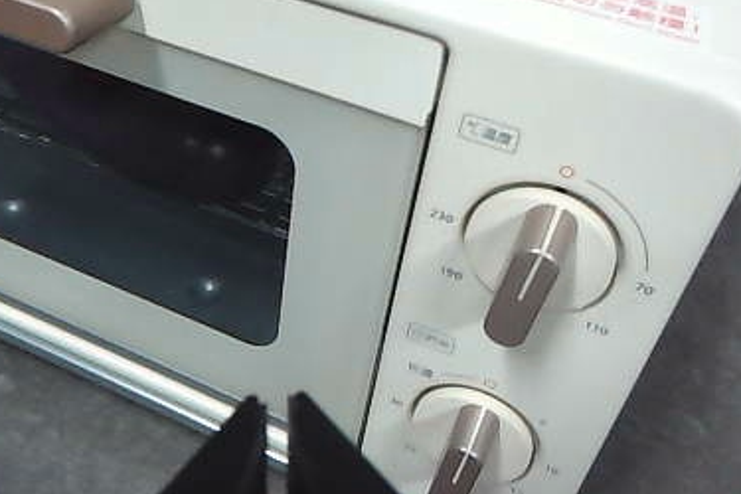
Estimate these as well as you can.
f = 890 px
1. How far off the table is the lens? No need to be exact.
29 centimetres
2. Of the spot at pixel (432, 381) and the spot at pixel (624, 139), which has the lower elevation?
The spot at pixel (432, 381)
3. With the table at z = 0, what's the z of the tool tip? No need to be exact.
19 centimetres
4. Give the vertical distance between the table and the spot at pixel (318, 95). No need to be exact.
17 centimetres
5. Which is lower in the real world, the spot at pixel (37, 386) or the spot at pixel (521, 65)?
The spot at pixel (37, 386)
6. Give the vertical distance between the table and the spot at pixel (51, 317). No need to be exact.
3 centimetres
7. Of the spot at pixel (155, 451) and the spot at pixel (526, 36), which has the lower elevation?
The spot at pixel (155, 451)
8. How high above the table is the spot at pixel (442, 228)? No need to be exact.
15 centimetres
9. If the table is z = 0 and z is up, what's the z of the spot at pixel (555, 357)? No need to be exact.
12 centimetres
